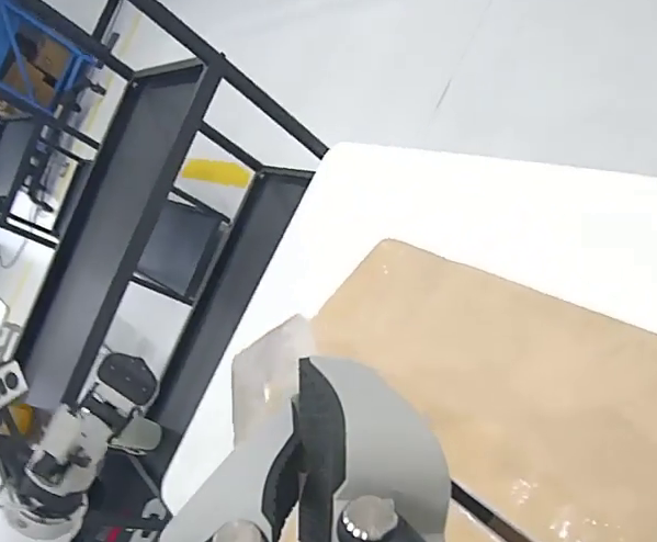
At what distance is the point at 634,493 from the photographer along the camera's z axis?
212 mm

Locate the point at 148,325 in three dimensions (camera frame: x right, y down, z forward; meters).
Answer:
(-0.758, 0.253, 2.164)

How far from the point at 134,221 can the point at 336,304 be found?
584mm

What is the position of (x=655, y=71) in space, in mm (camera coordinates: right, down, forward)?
(687, -413, 1185)

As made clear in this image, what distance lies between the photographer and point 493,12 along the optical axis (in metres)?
1.613

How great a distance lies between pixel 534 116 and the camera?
1.346m

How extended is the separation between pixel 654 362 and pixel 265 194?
3.622 feet

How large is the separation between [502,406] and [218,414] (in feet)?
1.851

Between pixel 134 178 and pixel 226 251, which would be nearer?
pixel 134 178

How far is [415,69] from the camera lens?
68.14 inches

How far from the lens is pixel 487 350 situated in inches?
11.84

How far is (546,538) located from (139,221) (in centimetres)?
77.6

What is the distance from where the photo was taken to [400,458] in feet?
0.311

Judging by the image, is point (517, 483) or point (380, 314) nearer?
point (517, 483)

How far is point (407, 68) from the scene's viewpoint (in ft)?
5.776

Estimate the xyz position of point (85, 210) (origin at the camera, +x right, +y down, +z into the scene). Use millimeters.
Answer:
(-486, -107, 1064)

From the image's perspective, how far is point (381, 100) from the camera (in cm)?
177.9

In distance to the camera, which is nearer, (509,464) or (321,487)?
(321,487)

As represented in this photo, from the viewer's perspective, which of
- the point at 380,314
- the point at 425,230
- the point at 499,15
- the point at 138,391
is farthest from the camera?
the point at 499,15

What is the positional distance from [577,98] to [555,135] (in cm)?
10.1

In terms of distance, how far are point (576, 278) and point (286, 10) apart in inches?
92.09

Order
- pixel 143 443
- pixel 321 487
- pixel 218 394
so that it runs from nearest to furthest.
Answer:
pixel 321 487 → pixel 218 394 → pixel 143 443

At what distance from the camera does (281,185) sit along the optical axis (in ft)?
4.120
